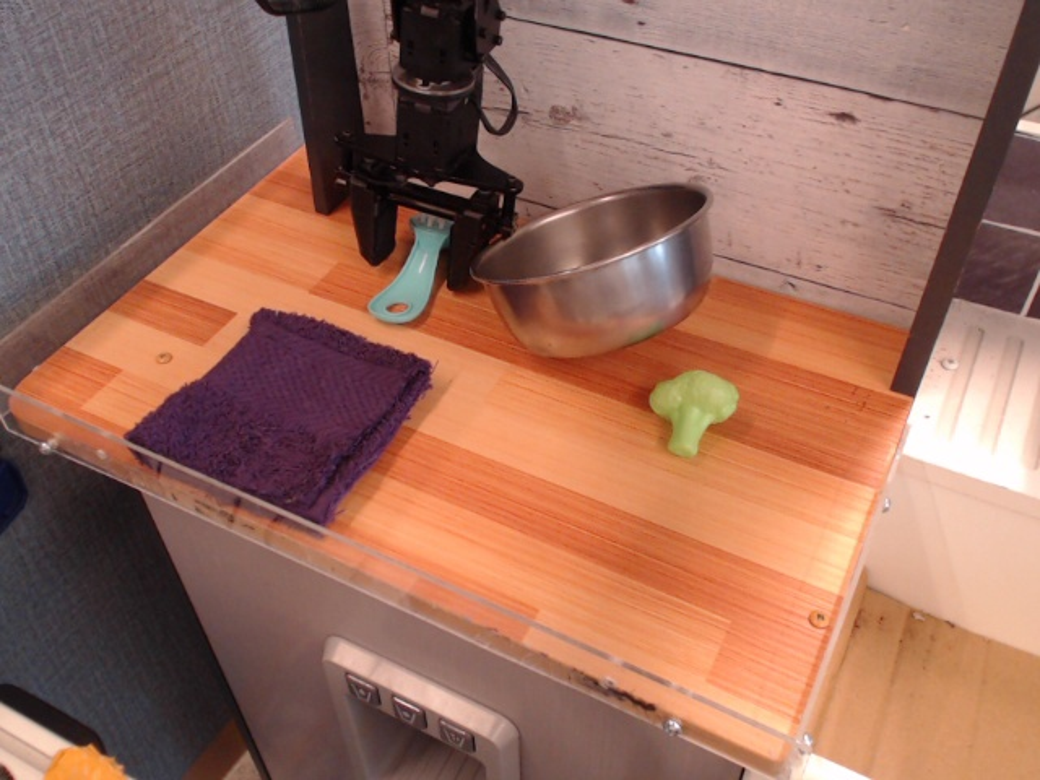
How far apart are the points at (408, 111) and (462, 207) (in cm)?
5.6
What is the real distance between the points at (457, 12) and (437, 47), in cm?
1.8
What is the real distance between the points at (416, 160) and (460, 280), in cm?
6.8
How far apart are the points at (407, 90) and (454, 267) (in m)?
0.10
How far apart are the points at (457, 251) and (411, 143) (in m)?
0.06
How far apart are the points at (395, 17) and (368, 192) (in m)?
0.09
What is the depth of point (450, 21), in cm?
44.7
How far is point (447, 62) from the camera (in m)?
0.46
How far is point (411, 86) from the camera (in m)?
0.46
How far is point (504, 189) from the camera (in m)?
0.49
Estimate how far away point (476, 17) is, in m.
0.45
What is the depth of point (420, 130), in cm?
48.4
